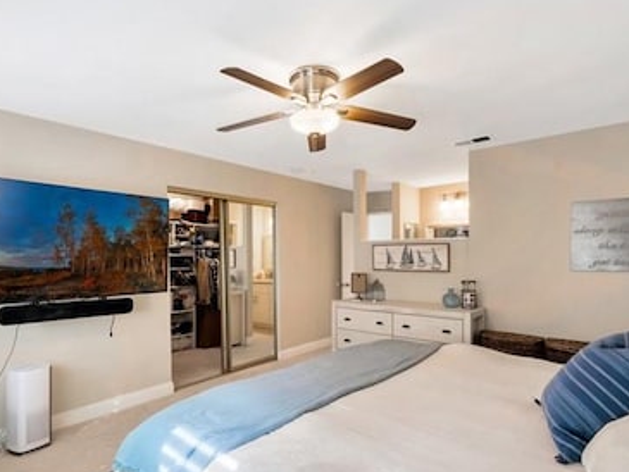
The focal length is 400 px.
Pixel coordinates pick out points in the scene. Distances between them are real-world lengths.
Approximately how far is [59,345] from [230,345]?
179 cm

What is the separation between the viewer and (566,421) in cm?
126

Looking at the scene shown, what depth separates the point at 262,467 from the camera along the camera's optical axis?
115cm

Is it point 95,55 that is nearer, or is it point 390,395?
point 390,395

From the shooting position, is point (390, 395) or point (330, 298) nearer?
point (390, 395)

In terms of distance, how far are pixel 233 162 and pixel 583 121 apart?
3.27 m

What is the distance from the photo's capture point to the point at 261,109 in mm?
2915

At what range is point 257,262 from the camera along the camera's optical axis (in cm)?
511

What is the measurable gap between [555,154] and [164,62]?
10.4ft

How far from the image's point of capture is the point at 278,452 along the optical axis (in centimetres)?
122

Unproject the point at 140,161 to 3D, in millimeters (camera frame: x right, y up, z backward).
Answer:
(-1576, 653, -3680)

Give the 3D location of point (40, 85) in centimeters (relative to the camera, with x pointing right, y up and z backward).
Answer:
(-167, 90, -252)

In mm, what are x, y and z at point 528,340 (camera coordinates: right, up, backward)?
(1847, -918, -3318)

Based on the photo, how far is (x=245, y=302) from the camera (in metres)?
5.01

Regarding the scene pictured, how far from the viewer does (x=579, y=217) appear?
3321mm

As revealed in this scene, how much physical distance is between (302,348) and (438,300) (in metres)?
2.02

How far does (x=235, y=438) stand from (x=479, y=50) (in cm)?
215

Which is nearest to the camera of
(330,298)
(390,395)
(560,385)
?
(560,385)

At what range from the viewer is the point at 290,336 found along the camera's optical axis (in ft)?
16.8

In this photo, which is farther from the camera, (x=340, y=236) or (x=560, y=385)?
(x=340, y=236)

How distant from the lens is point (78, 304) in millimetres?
3070

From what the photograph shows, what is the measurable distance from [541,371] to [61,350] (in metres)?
3.40

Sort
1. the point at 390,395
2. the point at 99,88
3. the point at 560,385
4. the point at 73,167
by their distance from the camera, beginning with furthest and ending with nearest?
the point at 73,167 > the point at 99,88 > the point at 390,395 > the point at 560,385
